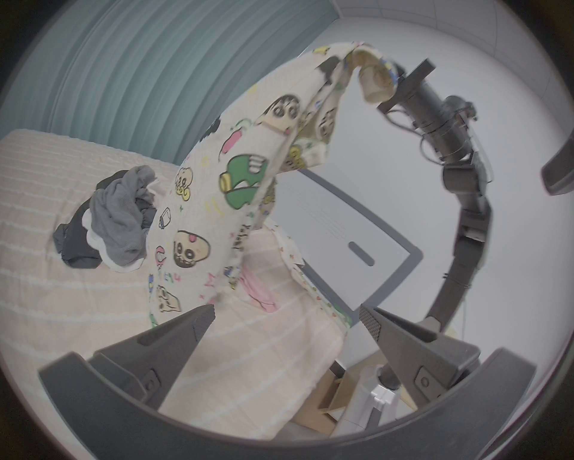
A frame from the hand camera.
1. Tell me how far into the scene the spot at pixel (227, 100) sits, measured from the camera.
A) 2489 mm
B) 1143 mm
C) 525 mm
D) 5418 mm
B) 1143 mm
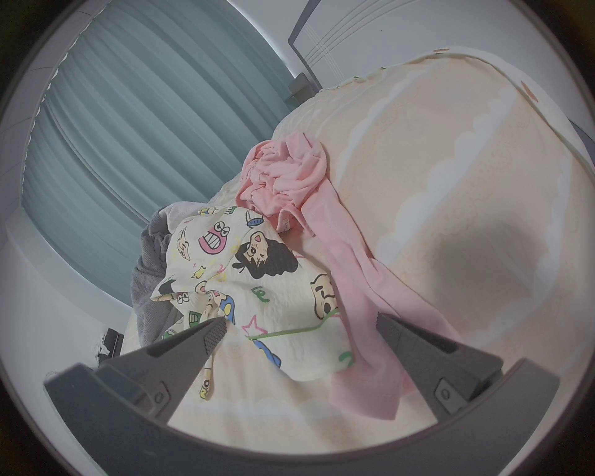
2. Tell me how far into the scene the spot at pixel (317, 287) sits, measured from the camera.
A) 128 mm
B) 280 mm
A) 128 mm
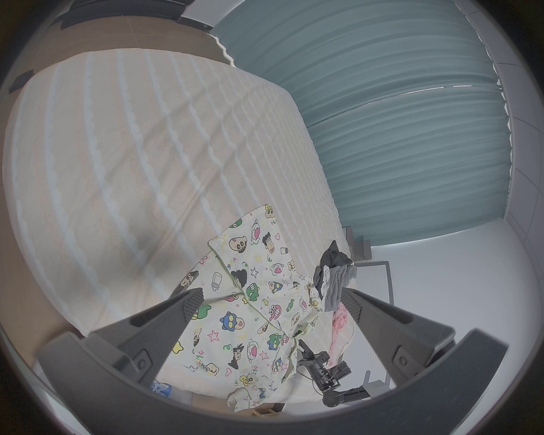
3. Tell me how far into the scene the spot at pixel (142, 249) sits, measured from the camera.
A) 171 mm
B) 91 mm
A) 171 mm
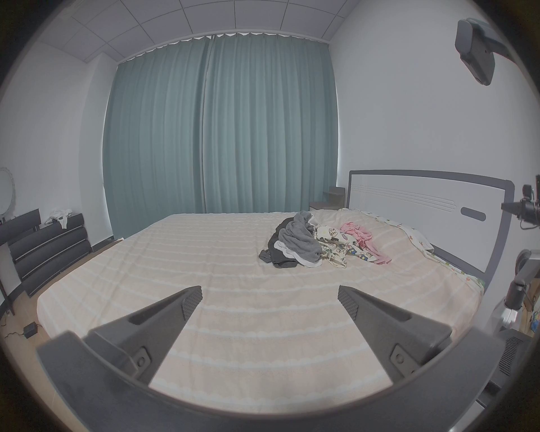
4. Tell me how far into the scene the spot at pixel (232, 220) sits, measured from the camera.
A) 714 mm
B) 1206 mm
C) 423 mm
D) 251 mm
B) 1206 mm
